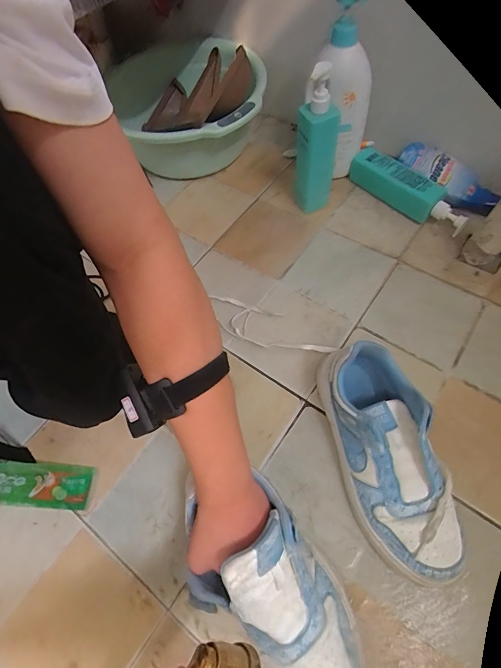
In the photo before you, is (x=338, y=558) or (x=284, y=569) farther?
(x=338, y=558)

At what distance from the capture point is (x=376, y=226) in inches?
25.96

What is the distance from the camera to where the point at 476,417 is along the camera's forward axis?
48.1 cm

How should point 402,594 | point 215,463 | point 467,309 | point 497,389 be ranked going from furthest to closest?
1. point 467,309
2. point 497,389
3. point 402,594
4. point 215,463

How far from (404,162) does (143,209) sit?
647mm

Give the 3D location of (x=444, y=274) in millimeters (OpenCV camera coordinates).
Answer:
(347, -107, 611)

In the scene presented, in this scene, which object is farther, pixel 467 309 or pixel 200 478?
pixel 467 309

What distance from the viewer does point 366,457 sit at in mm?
393

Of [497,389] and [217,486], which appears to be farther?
[497,389]

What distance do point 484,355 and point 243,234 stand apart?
1.525 ft

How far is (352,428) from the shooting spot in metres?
0.399

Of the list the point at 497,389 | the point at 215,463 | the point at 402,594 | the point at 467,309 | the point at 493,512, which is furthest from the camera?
the point at 467,309

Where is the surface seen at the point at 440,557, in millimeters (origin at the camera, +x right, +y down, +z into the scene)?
(200, 235, 358)

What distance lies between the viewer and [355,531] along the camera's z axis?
421 millimetres

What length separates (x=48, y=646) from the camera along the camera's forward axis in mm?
390

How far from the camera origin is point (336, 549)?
0.412 metres

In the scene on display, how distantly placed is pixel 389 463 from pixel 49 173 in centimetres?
39.9

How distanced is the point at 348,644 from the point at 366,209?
669 mm

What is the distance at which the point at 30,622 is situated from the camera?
0.401m

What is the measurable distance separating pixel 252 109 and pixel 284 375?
509 millimetres

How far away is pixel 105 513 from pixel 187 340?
318 mm

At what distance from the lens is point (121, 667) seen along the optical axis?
374mm

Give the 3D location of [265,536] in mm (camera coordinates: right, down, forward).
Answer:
(14, 179, 301)
